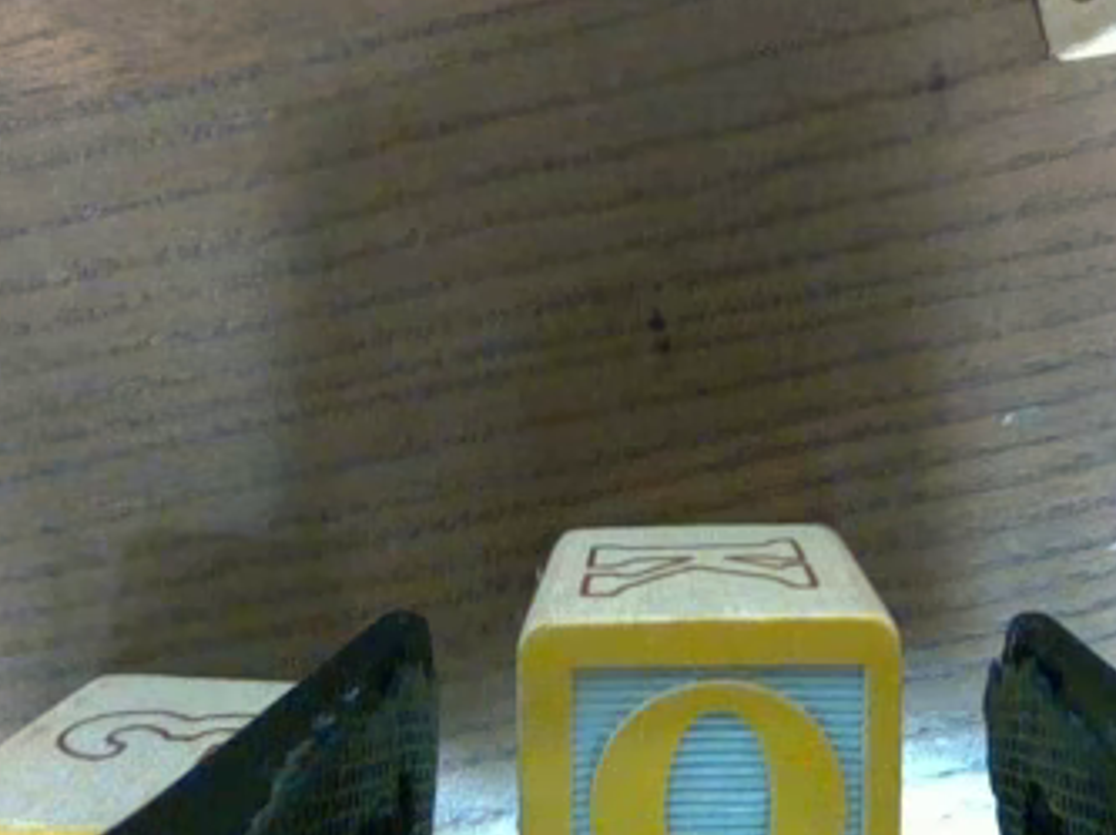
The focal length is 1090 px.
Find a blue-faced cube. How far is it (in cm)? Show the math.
Position in the image: (708, 645)
Edges: (521, 712), (896, 712)
Span in the image = 896 - 521 = 375 px
Physical span ≈ 2.9 cm
Distance from the camera = focal length × physical span / span in the image = 1090 × 2.9 / 375 = 8.4 cm
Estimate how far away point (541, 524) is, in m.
0.113
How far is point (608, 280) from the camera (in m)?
0.112
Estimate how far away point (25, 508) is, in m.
0.111
